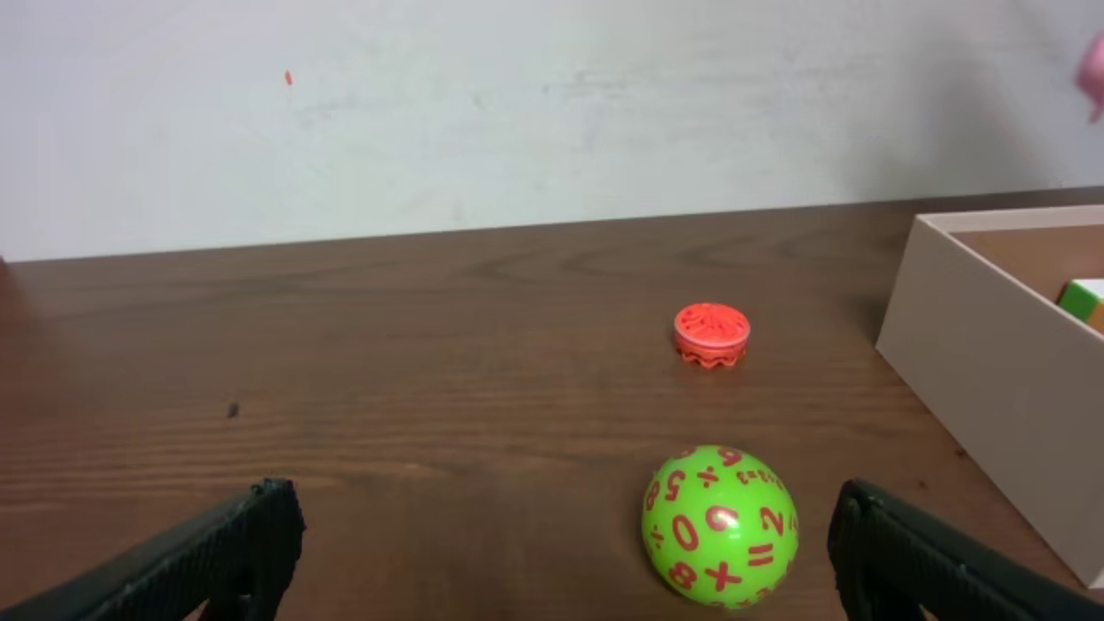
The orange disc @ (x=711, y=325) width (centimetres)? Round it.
~5 cm
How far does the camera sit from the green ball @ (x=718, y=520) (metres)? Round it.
~0.21 m
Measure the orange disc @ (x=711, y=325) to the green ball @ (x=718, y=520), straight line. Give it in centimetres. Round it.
~20 cm
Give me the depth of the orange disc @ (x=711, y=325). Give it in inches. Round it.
~15 in
